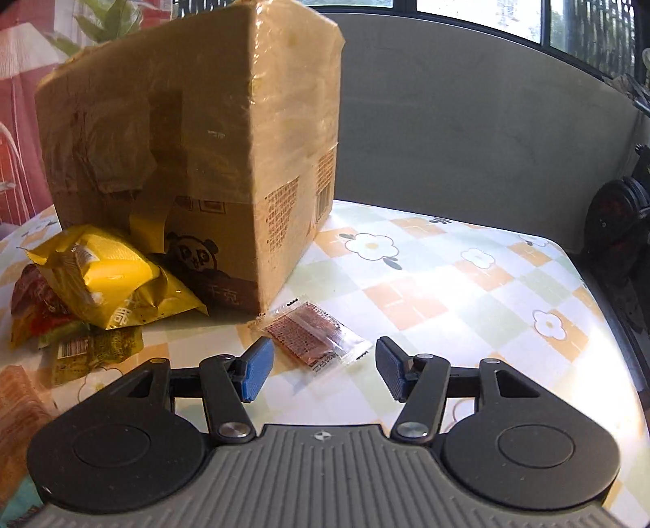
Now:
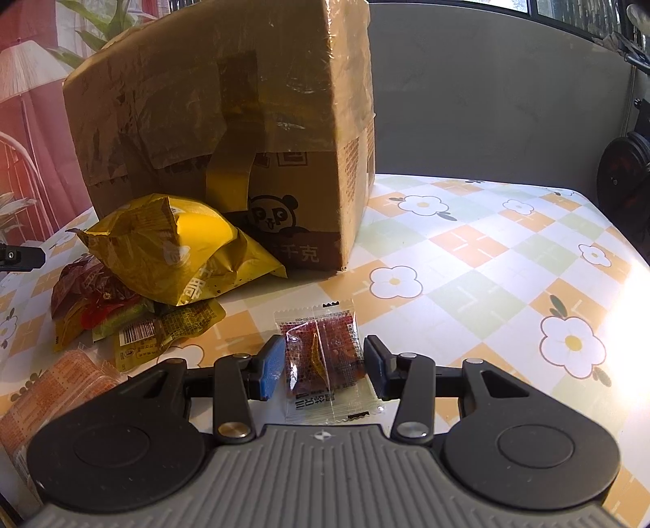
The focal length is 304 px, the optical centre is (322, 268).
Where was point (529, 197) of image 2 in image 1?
[495, 246]
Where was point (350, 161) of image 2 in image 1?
[278, 208]
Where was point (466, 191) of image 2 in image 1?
[425, 234]
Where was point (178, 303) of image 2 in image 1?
[107, 327]
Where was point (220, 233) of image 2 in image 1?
[138, 275]
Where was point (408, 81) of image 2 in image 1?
[406, 98]
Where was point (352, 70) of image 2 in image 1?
[292, 108]
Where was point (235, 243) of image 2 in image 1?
[158, 280]
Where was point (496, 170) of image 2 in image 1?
[483, 198]
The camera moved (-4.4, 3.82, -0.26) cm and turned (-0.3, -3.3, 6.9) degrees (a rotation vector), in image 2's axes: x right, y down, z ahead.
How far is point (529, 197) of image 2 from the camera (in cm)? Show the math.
In image 1: (495, 246)
Lens distortion: too large to triangulate
Estimated depth ≈ 32.6 cm
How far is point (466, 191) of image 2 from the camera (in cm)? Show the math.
In image 1: (425, 234)
Lens distortion: too large to triangulate
Estimated depth ≈ 34.5 cm
